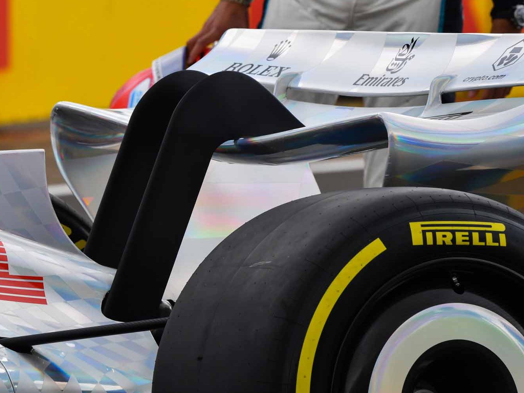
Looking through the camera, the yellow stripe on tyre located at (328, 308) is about 250 centimetres away.
